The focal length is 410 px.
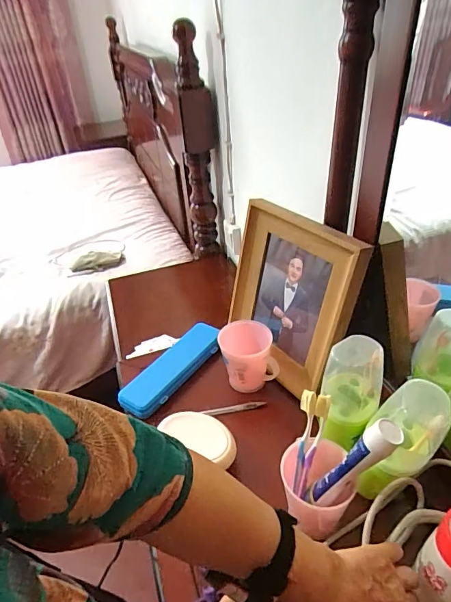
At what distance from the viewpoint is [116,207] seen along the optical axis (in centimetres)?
186.9

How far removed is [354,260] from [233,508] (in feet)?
1.254

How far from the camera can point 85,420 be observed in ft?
1.012

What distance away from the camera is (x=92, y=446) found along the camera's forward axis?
29.6 centimetres

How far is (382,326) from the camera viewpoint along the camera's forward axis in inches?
27.19

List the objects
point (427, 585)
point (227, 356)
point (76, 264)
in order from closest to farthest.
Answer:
point (427, 585)
point (227, 356)
point (76, 264)

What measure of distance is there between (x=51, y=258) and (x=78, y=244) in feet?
0.373

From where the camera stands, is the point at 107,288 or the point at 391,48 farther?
the point at 107,288

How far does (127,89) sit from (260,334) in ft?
7.002

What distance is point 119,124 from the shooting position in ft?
8.603

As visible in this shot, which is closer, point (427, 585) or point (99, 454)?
point (99, 454)

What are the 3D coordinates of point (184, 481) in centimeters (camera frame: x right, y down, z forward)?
(-3.3, 14.5, 33.1)

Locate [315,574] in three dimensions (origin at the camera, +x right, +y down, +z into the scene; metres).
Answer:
(0.082, 0.250, 0.377)

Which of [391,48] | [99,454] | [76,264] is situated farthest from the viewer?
[76,264]

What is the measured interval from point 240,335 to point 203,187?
69.6cm

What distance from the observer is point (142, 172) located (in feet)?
6.862

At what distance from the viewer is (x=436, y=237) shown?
1651mm

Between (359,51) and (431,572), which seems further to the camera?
(359,51)

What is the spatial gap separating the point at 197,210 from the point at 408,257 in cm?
88.3

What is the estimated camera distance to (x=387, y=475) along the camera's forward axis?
0.510 metres

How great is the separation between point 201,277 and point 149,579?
0.843m

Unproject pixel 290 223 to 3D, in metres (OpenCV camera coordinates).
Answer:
(0.104, -0.124, 0.658)

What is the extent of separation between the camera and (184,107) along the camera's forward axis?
124.0 centimetres
